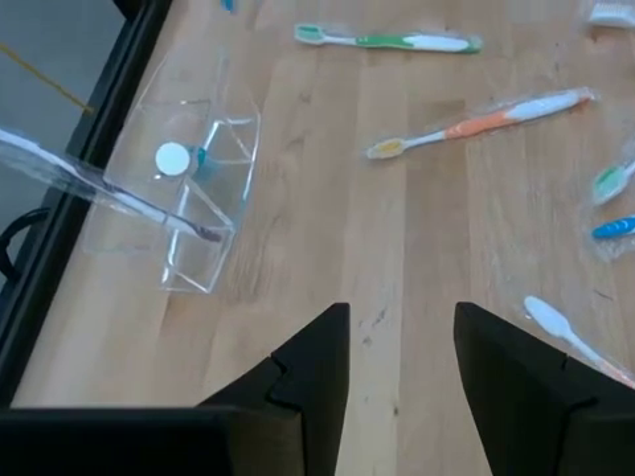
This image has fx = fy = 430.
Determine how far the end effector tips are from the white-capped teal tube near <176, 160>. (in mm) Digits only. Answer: 238
